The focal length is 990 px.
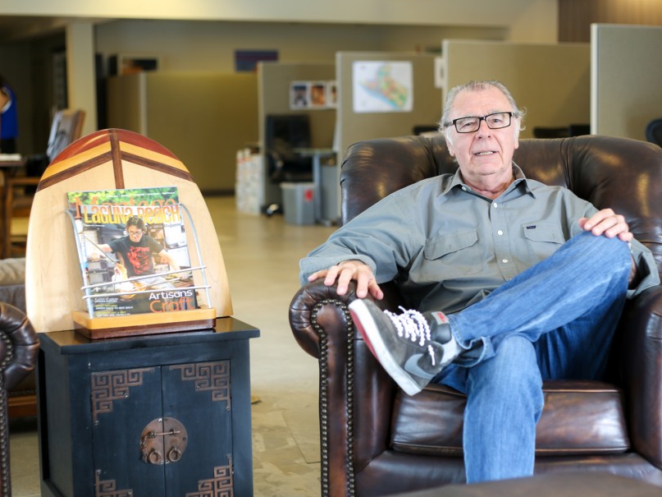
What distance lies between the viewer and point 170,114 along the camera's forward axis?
45.6ft

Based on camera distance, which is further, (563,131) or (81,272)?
(563,131)

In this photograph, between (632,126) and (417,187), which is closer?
(417,187)

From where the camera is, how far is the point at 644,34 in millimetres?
7223

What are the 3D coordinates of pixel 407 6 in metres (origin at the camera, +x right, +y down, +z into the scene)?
(0.89, -2.81, 11.54)

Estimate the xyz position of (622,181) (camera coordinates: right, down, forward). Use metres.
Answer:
(0.79, -0.18, 2.69)

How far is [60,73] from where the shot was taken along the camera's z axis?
49.0 ft

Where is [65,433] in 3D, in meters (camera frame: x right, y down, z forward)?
(-0.52, 0.36, 1.96)

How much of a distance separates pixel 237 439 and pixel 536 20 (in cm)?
1088

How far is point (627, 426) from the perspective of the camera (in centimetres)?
206

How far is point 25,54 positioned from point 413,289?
15.4 meters

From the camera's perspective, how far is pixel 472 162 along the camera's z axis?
2.54 m

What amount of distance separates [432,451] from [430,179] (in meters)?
0.85

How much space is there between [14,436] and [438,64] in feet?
21.7

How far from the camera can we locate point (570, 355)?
227 centimetres

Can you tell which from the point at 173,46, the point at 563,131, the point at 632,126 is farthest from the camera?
the point at 173,46

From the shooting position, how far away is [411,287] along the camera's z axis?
8.29 ft

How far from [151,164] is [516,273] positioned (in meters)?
0.93

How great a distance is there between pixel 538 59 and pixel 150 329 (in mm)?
7421

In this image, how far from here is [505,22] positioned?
12.1 metres

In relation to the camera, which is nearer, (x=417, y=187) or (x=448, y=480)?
(x=448, y=480)

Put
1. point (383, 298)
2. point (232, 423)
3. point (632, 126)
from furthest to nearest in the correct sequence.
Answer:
point (632, 126) > point (383, 298) > point (232, 423)

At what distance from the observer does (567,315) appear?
2.13 m
